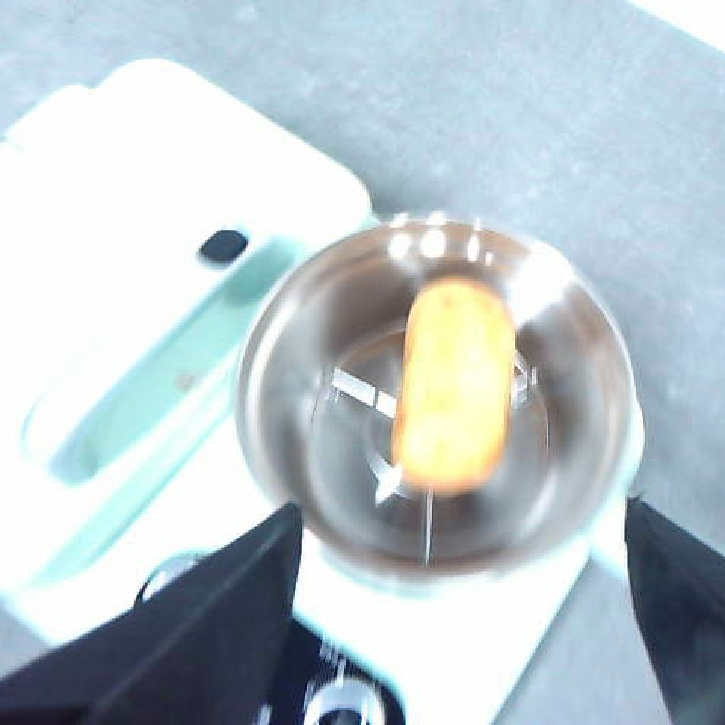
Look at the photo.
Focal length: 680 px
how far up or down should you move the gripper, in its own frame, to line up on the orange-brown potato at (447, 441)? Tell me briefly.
You'd move 5.2 centimetres down.
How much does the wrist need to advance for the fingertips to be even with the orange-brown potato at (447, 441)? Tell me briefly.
Approx. 12.9 centimetres.
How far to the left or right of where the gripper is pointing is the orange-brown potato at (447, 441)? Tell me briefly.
Just about 0.6 centimetres left.
